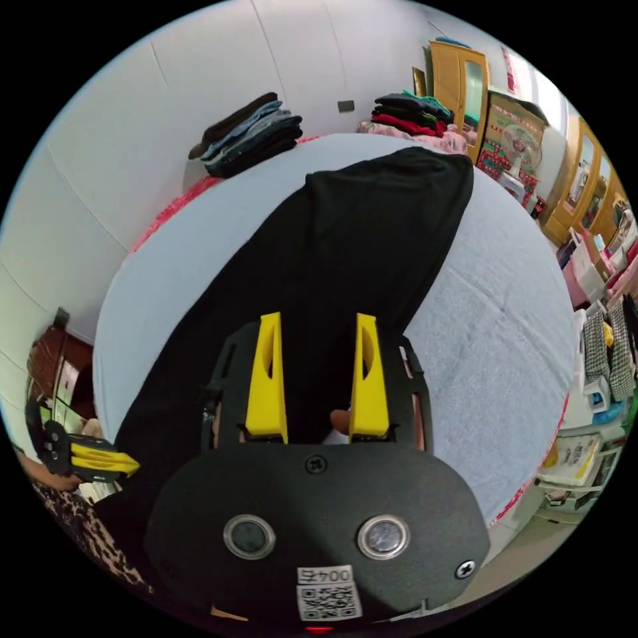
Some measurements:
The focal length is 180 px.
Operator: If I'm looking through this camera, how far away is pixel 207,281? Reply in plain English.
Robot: Maybe 30.9 centimeters.
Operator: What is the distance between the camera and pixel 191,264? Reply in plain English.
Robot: It's 35.1 centimeters away.
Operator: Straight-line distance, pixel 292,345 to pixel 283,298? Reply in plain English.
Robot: I'd say 7.1 centimeters.
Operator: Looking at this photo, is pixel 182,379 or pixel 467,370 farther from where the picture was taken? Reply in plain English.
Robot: pixel 182,379
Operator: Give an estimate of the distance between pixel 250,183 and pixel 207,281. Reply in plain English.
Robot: approx 43.5 centimeters
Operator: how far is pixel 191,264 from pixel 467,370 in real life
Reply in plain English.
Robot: About 53.8 centimeters apart.
